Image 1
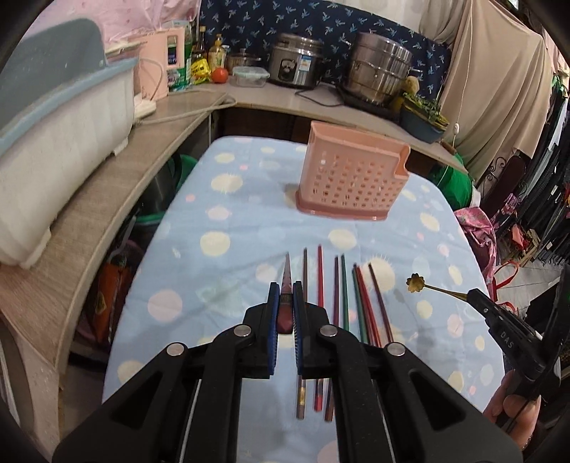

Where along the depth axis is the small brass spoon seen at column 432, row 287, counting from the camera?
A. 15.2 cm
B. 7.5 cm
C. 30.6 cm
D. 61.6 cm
C
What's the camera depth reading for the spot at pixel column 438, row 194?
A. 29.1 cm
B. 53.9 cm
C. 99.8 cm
B
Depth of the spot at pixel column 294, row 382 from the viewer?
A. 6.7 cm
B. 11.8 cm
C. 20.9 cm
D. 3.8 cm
C
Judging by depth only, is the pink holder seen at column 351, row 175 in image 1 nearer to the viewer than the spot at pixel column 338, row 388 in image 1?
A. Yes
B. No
B
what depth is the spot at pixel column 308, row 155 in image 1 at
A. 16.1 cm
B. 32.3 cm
B
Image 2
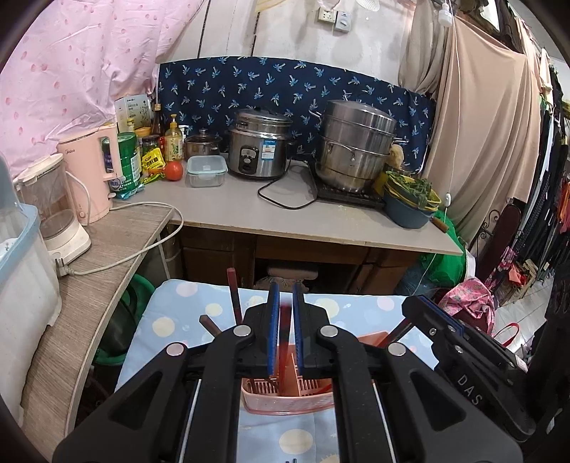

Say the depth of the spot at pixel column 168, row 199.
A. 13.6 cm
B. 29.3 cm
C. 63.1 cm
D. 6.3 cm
C
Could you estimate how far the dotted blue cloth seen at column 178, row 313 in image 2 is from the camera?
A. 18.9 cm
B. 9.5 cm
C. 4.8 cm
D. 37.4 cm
D
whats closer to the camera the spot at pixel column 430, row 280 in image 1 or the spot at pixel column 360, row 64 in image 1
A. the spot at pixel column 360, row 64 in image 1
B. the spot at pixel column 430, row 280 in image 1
B
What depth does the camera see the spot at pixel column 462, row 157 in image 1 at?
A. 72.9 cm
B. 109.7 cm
B
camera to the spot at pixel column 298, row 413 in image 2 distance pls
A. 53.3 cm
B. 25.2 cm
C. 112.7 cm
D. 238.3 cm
B
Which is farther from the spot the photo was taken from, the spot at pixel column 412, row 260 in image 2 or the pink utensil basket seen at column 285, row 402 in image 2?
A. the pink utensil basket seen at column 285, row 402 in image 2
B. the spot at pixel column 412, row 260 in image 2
B
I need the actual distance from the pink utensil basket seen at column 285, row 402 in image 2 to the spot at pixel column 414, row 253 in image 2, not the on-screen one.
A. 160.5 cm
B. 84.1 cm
B
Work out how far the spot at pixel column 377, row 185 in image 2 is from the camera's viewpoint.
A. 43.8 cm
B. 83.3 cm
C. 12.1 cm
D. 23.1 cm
B
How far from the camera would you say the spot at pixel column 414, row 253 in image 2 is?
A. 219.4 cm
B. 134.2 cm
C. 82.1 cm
C
